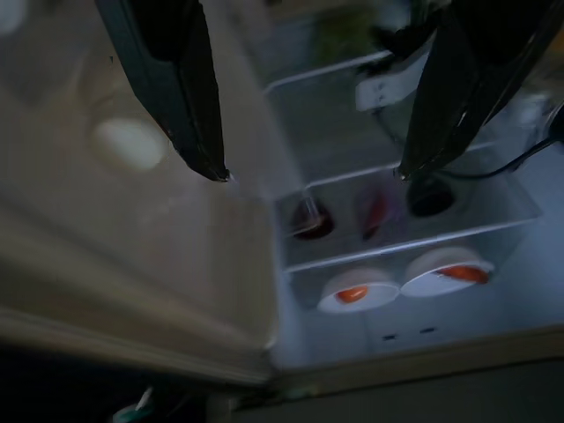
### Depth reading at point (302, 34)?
Roughly 863 mm.

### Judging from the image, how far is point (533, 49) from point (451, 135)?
About 23 mm.

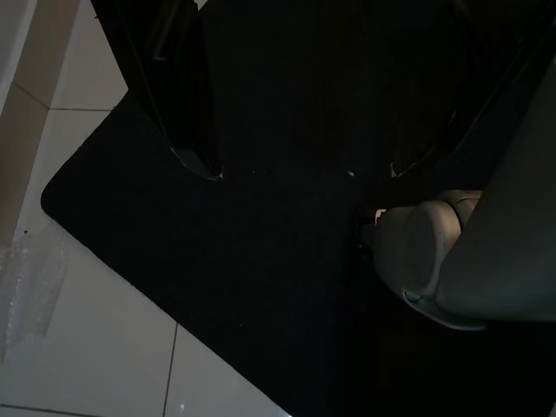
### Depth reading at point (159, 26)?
Roughly 65 mm.

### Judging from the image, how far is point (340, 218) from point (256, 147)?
About 212 mm.

